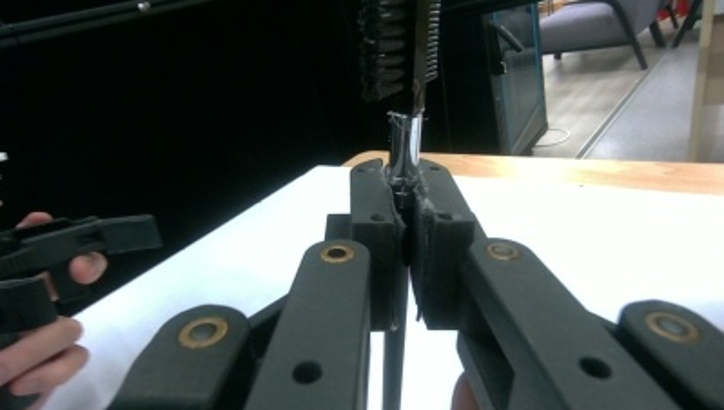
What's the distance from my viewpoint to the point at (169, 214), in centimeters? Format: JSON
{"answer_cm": 115.6}

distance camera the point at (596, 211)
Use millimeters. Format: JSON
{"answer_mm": 343}

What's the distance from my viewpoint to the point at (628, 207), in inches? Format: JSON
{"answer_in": 13.1}

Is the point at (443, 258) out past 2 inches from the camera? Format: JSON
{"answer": true}

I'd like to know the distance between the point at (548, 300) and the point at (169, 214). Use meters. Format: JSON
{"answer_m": 1.244}

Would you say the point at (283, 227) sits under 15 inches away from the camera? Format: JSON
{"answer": false}

